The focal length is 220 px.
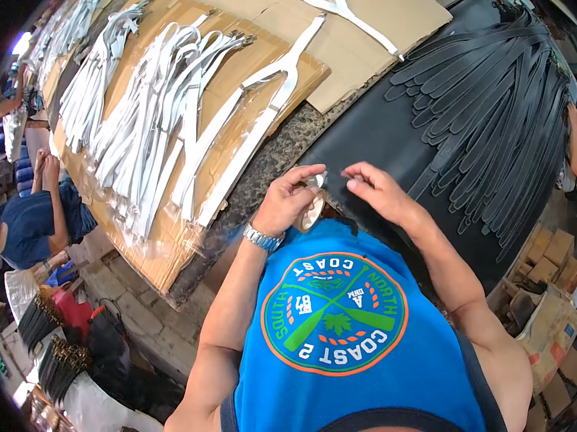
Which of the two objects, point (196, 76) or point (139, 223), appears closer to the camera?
point (196, 76)

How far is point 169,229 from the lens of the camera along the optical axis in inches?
21.41

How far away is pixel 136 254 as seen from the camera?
57.5 cm

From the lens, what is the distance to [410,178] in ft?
1.577

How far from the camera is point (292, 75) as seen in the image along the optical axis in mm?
407

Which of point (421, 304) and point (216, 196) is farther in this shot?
point (216, 196)

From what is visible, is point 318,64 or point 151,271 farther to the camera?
point 151,271

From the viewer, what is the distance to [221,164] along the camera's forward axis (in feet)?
1.576

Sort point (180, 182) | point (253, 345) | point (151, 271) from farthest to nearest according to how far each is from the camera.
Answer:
point (151, 271) > point (180, 182) > point (253, 345)

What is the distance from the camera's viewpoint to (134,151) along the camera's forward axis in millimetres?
458

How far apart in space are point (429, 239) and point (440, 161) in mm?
285

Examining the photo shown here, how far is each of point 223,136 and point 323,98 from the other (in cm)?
23.6

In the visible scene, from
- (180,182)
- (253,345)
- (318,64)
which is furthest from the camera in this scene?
(180,182)

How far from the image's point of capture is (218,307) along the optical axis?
1.057ft

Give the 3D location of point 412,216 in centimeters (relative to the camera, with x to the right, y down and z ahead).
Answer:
(18.6, -0.1, 29.8)

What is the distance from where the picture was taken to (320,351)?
19.2 centimetres

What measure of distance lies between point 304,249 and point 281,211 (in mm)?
77

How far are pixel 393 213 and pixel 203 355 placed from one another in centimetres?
36.9

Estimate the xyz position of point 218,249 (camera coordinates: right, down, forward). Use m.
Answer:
(-0.190, 0.089, 0.572)

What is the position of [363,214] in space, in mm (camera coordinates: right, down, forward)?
(181, -4, 514)

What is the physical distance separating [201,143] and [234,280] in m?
0.322

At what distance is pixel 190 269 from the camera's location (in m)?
0.575

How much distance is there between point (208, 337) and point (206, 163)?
369 mm
